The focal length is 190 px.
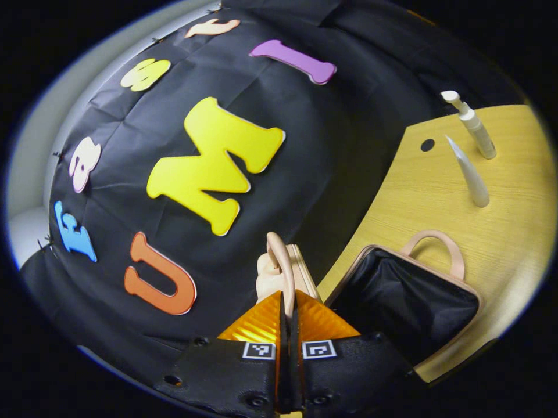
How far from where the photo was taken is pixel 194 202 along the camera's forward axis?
17.05 inches

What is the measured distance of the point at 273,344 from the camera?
0.063 m

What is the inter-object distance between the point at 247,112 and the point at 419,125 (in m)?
0.575

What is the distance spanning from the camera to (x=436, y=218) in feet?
0.958

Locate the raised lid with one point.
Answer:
(300, 273)

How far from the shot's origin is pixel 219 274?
0.460m

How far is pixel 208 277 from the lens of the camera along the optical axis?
1.502 feet

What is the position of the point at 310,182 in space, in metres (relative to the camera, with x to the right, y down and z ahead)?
(0.079, -0.076, 0.453)

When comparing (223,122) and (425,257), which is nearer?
(425,257)

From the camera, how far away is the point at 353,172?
18.44 inches

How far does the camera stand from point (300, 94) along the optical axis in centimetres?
42.2

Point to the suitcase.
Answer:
[413,302]

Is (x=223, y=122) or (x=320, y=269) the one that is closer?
(x=223, y=122)

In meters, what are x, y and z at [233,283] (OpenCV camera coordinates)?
(-0.130, 0.235, 0.465)

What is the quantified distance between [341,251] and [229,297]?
363 mm

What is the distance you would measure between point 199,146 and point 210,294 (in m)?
0.469

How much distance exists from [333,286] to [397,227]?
0.828 ft

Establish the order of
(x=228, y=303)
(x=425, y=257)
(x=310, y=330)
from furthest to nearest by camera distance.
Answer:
(x=228, y=303) → (x=425, y=257) → (x=310, y=330)

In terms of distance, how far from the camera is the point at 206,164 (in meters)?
0.425

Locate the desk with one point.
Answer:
[506,233]
